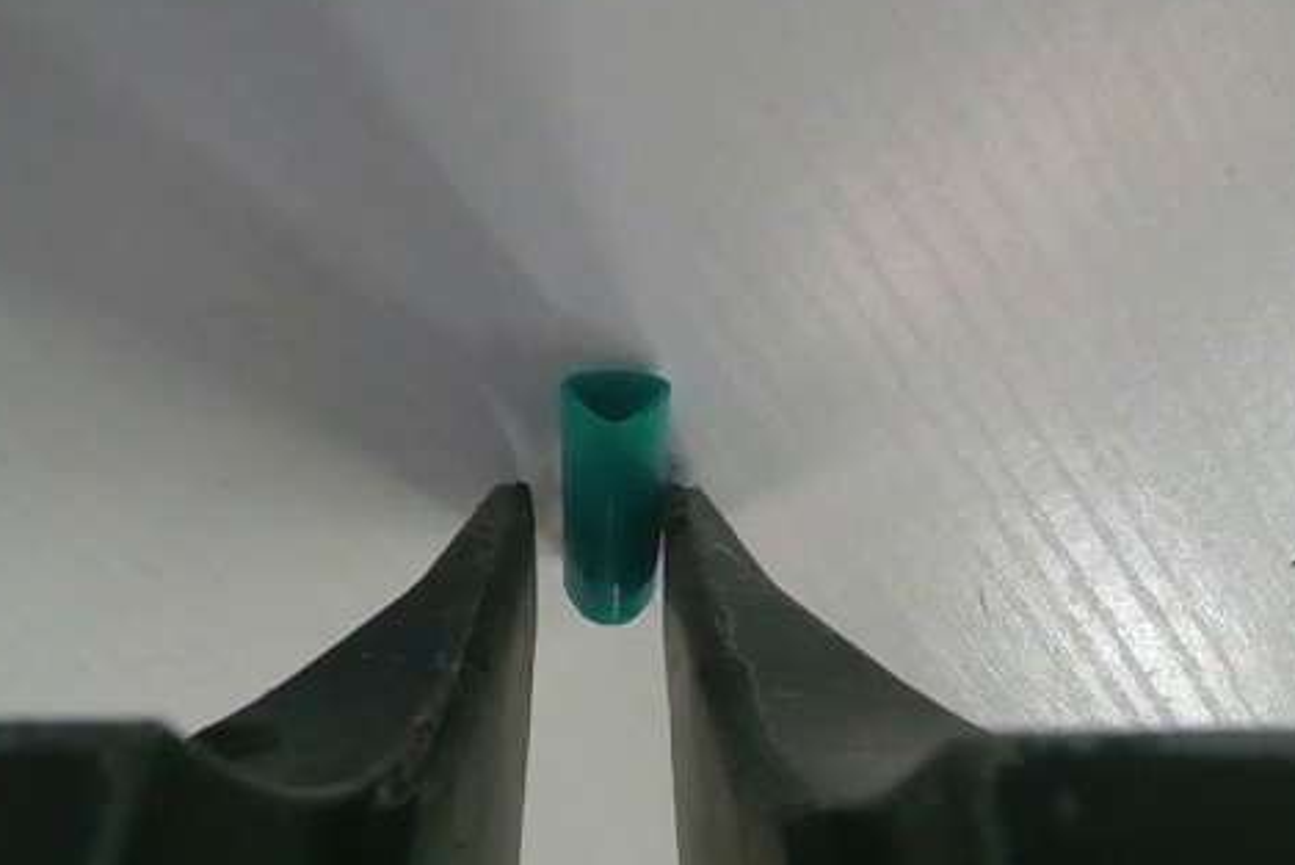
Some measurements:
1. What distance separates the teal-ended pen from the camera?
13.5cm.
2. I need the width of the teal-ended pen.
1.2cm.
